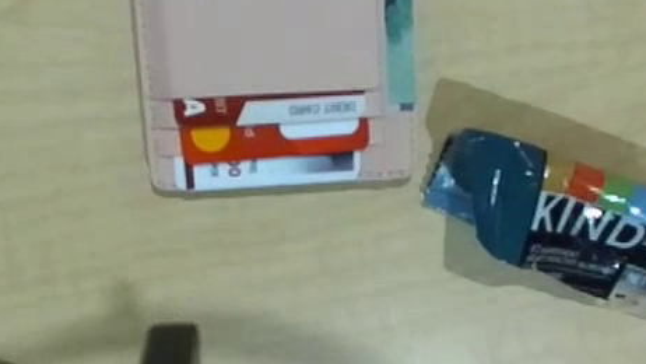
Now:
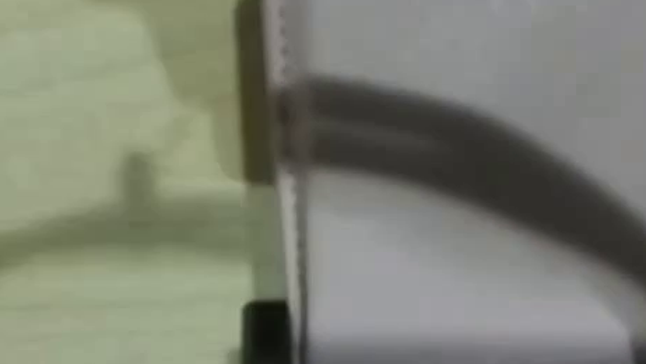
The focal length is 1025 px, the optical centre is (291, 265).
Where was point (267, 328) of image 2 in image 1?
on the gripper
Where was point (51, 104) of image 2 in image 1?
out of view
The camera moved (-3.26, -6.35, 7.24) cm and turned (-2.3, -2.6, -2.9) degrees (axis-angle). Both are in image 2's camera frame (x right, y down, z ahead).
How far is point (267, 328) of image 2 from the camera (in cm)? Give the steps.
Match in image 1: it moves with the camera, so can't triangulate
Depth by eye: about 15.0 cm
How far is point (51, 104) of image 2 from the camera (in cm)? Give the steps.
Match in image 1: out of view, so can't triangulate
Depth by eye: about 21.3 cm
